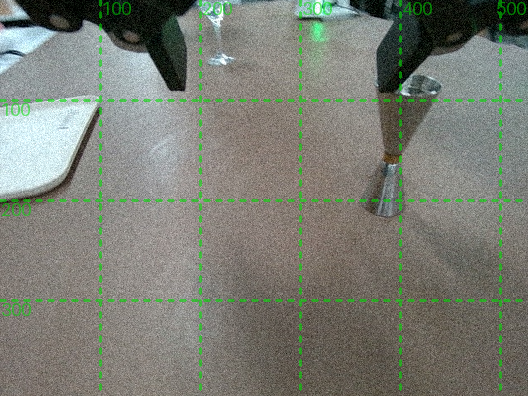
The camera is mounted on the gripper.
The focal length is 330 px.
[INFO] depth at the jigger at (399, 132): 25.7 cm
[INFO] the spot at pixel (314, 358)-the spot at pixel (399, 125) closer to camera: The spot at pixel (314, 358)
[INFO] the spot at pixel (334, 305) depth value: 22.2 cm
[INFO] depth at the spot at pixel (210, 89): 60.3 cm
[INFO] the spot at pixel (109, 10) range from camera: 9.7 cm
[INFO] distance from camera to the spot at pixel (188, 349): 20.2 cm
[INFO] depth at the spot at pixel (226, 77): 65.7 cm
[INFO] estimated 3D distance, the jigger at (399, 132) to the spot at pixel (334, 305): 14.3 cm
